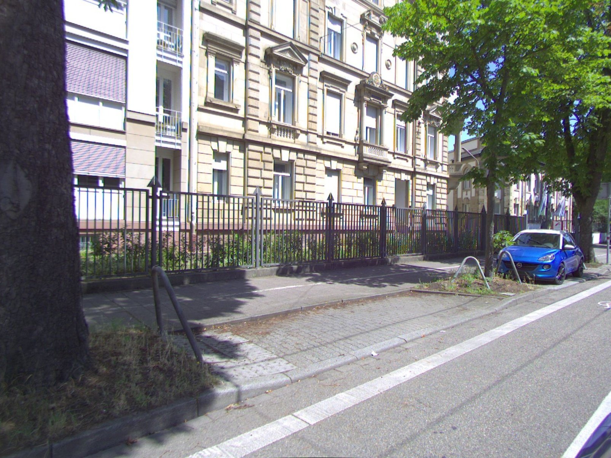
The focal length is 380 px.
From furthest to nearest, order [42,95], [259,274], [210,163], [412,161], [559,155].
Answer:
1. [412,161]
2. [559,155]
3. [210,163]
4. [259,274]
5. [42,95]

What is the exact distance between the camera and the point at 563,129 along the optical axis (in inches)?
560

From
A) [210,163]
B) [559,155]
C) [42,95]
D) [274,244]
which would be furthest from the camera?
[559,155]

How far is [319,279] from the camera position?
30.5ft

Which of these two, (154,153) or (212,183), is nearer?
(154,153)

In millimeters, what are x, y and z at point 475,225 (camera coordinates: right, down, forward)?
(7921, -153, 17354)

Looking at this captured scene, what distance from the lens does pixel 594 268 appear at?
44.6ft

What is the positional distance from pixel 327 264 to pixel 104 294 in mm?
5877

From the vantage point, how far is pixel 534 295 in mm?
8382

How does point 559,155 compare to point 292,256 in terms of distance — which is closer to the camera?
point 292,256

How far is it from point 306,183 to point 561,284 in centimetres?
1117

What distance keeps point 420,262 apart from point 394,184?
9967 millimetres

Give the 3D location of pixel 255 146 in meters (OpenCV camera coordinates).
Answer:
(-2.10, -3.38, 16.18)

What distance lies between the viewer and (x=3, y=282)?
2845mm

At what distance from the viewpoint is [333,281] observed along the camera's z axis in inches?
356

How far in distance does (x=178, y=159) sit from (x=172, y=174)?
759 mm

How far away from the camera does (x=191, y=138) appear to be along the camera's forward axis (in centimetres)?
1449

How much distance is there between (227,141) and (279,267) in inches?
299

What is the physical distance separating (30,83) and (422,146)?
24.0m

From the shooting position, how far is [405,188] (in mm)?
24300

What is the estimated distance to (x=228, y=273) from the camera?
8978mm

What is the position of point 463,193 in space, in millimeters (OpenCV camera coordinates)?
(15986, -3466, 37690)

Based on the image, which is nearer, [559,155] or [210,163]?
[210,163]
